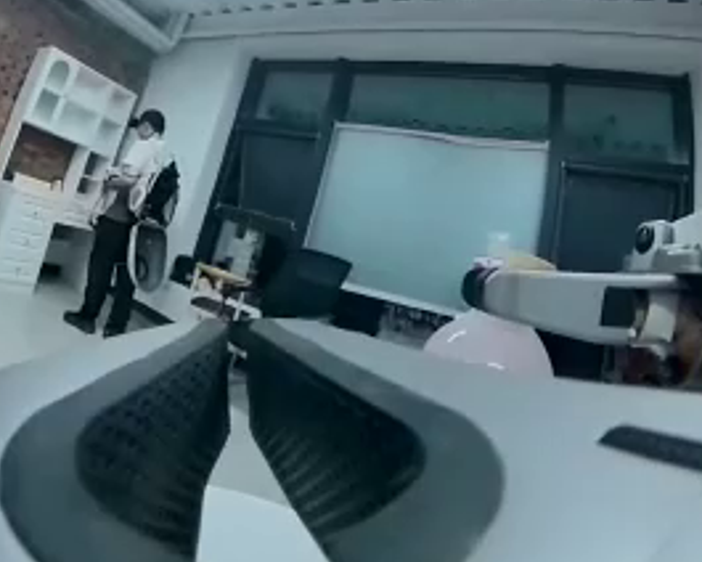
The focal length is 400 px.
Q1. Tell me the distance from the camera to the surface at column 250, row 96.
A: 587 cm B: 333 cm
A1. B

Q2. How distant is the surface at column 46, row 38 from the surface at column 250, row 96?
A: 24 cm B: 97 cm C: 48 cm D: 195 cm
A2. D

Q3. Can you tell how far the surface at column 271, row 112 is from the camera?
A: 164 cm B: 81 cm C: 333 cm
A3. C

